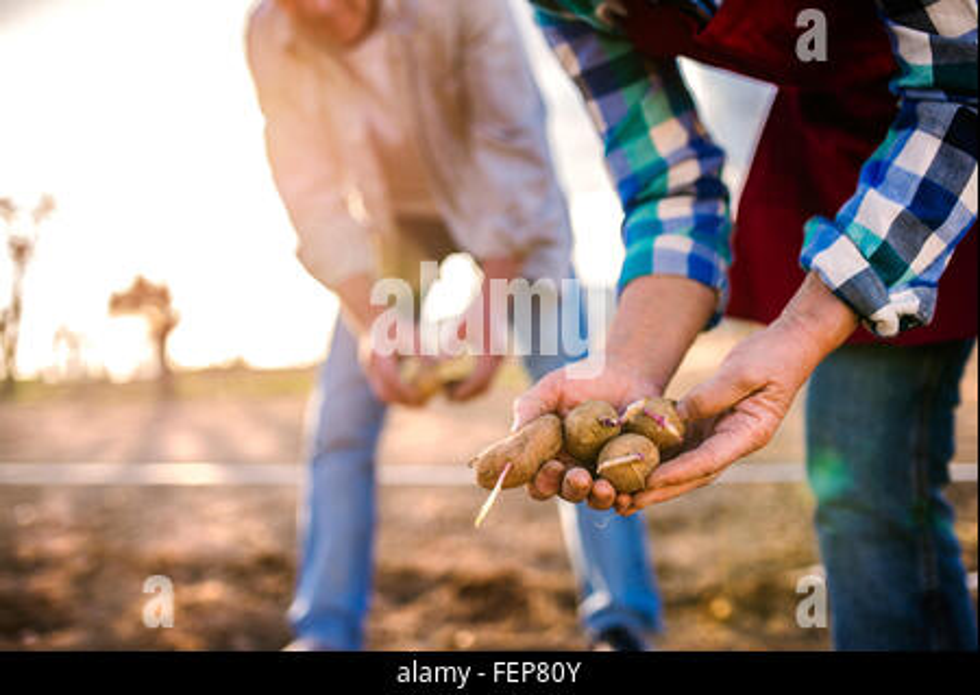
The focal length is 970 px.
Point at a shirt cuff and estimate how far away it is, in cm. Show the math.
Pixel: (863, 282)
Edges: (806, 236), (920, 325)
Size in the image = √((920 − 806)² + (325 − 236)²) = 145 px
Real size ≈ 10.6 cm
Depth = focal length × real size ÷ size in the image = 970 × 10.6 ÷ 145 = 70.9 cm
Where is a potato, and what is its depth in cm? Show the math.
Pixel: (519, 454)
Edges: (478, 482), (560, 425)
Size in the image = √((560 − 478)² + (482 − 425)²) = 100 px
Real size ≈ 7.2 cm
Depth = focal length × real size ÷ size in the image = 970 × 7.2 ÷ 100 = 69.8 cm
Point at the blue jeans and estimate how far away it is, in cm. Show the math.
Pixel: (356, 521)
Edges: (308, 482), (656, 591)
Size in the image = √((656 − 308)² + (591 − 482)²) = 365 px
Real size ≈ 51.2 cm
Depth = focal length × real size ÷ size in the image = 970 × 51.2 ÷ 365 = 136.1 cm
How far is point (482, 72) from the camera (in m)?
1.305
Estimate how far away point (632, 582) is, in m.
1.278
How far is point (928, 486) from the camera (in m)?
0.958
